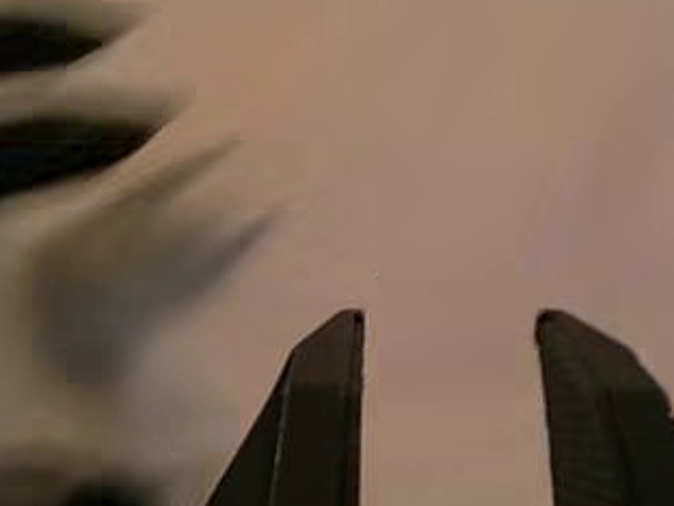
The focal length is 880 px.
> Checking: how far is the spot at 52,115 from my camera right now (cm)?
23.6 cm.
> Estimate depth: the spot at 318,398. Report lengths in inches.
3.3 in.
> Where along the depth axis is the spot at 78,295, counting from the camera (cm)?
30.3 cm.
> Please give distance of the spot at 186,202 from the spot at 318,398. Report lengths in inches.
9.3 in.
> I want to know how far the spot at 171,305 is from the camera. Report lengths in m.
0.287 m.
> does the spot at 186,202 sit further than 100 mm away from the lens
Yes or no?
Yes.
